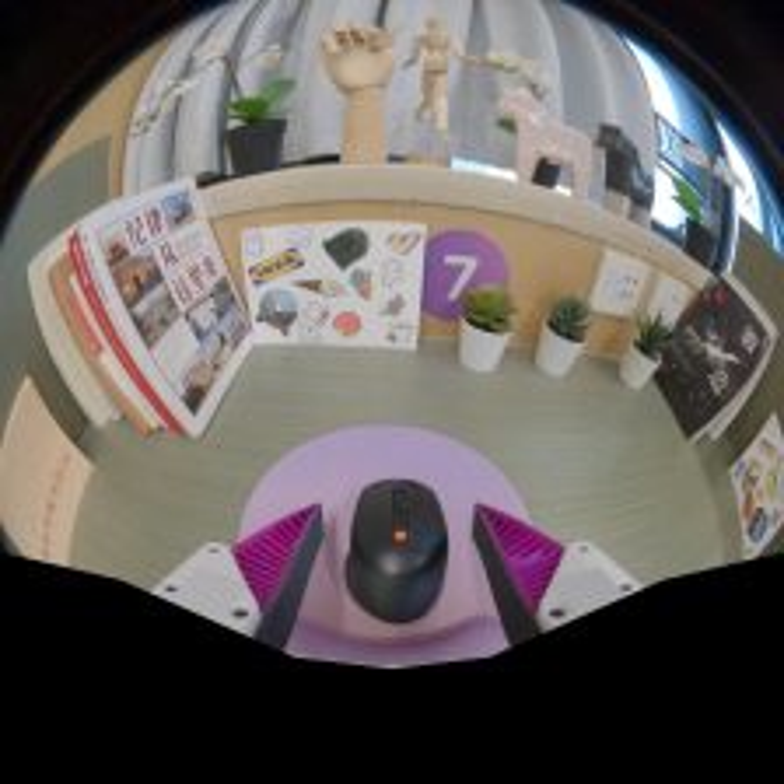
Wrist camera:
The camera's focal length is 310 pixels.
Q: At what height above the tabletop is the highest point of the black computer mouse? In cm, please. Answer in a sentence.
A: Measured up from the tabletop, the highest point of the black computer mouse is at 5.9 cm.
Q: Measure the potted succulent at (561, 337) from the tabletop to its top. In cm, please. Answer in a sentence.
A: As it sits, the potted succulent at (561, 337) is 9.3 cm tall.
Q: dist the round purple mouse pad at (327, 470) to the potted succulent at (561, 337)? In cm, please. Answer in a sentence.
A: Taking depth into account, the round purple mouse pad at (327, 470) and the potted succulent at (561, 337) are 29.7 cm apart.
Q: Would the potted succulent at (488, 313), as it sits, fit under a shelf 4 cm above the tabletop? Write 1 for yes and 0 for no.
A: 0
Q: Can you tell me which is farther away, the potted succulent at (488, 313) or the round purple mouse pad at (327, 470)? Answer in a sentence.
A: For the potted succulent at (488, 313) versus the round purple mouse pad at (327, 470), the deeper object is the potted succulent.
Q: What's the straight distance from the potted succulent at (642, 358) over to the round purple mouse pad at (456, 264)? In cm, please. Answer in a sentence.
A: The vector from the potted succulent at (642, 358) to the round purple mouse pad at (456, 264) has a length of 28.4 cm.
